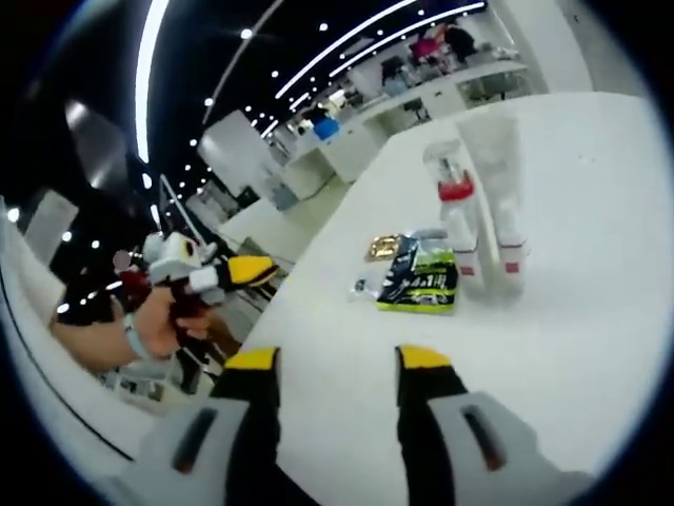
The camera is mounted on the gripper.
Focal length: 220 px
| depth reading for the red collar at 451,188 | 19 centimetres |
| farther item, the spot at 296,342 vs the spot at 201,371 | the spot at 201,371 |
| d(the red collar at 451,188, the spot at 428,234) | 17 centimetres |
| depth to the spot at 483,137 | 13 centimetres |
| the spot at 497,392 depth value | 13 centimetres |
